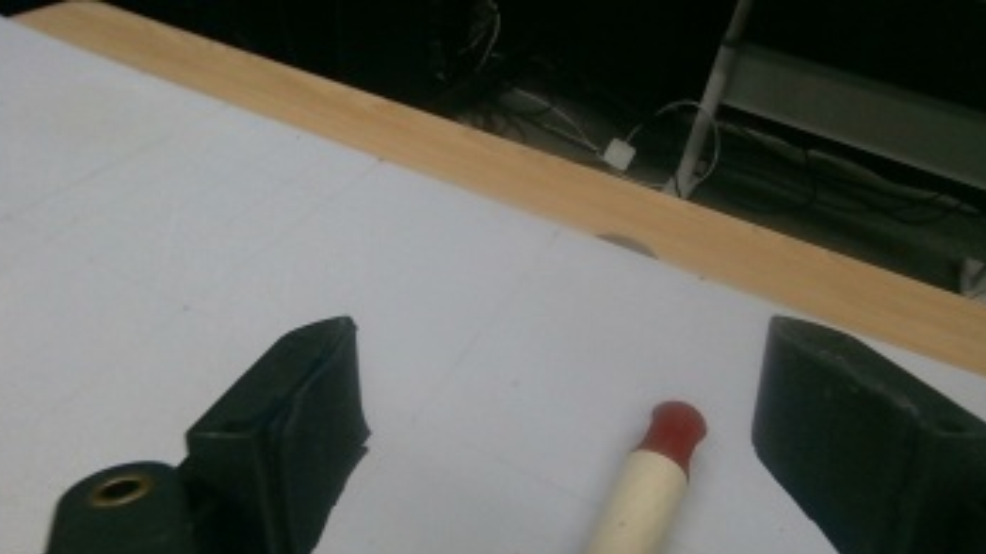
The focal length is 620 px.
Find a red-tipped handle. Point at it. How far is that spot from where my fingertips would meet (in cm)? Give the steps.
Where the fingertips would meet: at (558, 386), depth ≈ 11.2 cm
Red-tipped handle: at (676, 433), depth ≈ 21.9 cm
Forward = object depth − fingertip depth = 21.9 − 11.2 = 10.7 cm
Right of the fingertips ≈ 5.1 cm
Down from the fingertips ≈ 2.5 cm
Total distance = √(forward² + right² + down²) = √(10.7² + 5.1² + 2.5²) = 12.1 cm
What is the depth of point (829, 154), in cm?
170.9
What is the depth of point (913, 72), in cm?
127.6
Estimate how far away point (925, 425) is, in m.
0.070
